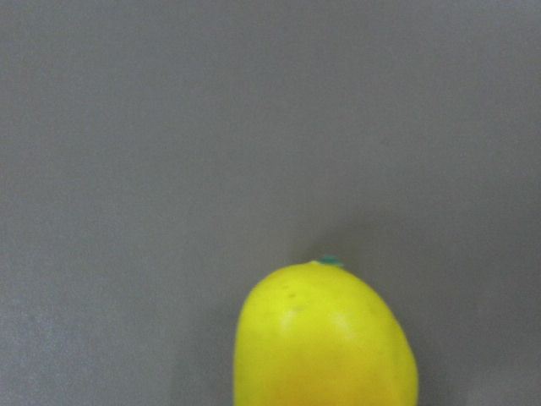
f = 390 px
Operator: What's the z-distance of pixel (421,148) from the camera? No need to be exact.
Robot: Approximately 7 in.
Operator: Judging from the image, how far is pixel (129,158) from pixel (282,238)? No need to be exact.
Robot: roughly 3 in
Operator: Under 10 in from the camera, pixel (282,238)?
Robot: Yep
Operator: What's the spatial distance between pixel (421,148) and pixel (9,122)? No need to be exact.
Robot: Looks like 7 in.
